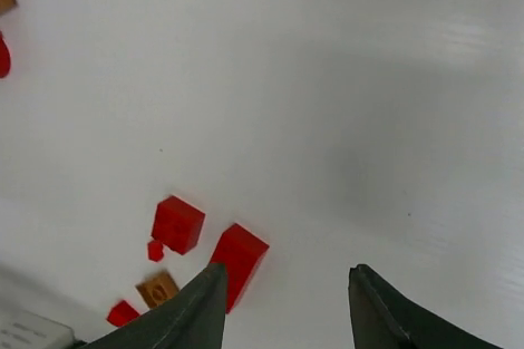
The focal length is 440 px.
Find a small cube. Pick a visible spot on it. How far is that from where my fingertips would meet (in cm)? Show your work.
Where the fingertips would meet: at (287, 269), depth: about 14.9 cm
Small cube: at (239, 251), depth: about 30.9 cm
Forward = object depth - fingertip depth = 30.9 - 14.9 = 16.0 cm
Right of the fingertips: about -3.7 cm
Down from the fingertips: about 1.0 cm
Straight-line distance = sqrt(forward^2 + right^2 + down^2) = sqrt(16.0^2 + (-3.7)^2 + 1.0^2) = 16.5 cm
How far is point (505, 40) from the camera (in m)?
0.217
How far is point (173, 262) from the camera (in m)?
0.365
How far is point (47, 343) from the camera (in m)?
0.438
